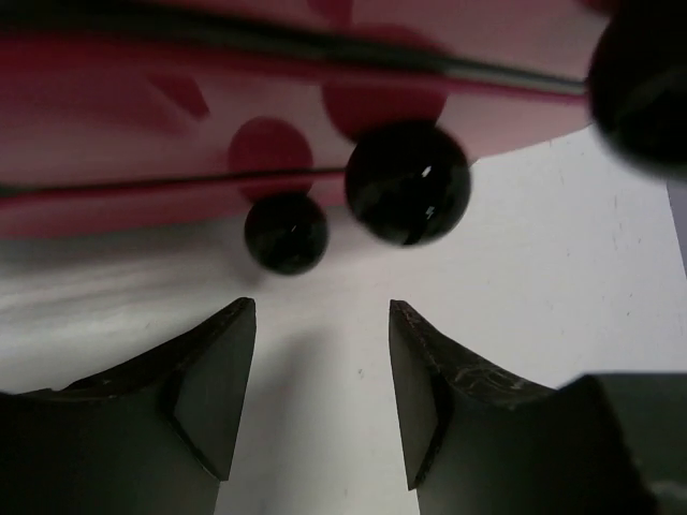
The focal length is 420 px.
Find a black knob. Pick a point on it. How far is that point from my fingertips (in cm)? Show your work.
Where the fingertips would meet: at (320, 309), depth ≈ 14.9 cm
Black knob: at (406, 171), depth ≈ 9.8 cm
Ahead = object depth - fingertip depth = 9.8 - 14.9 = -5.1 cm
Right of the fingertips ≈ 2.2 cm
Down from the fingertips ≈ -3.8 cm
Distance = sqrt(ahead^2 + right^2 + down^2) = sqrt((-5.1)^2 + 2.2^2 + (-3.8)^2) = 6.7 cm
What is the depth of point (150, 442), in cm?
6.8
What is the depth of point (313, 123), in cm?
9.4
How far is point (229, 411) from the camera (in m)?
0.114
